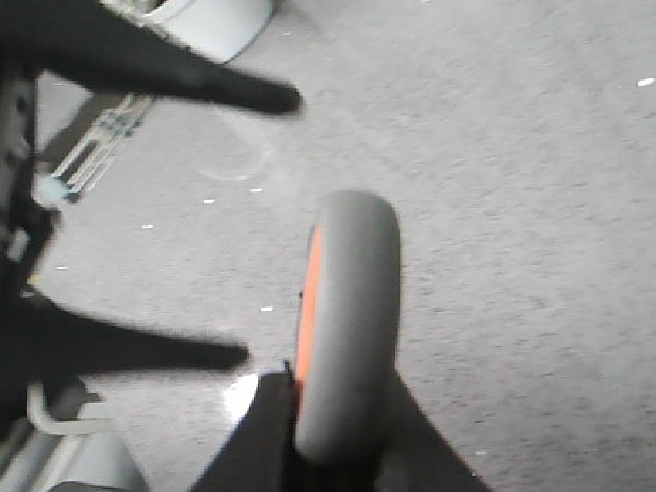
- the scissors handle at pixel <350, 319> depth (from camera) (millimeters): 78
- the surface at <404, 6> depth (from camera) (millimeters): 777
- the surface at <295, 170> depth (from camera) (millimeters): 713
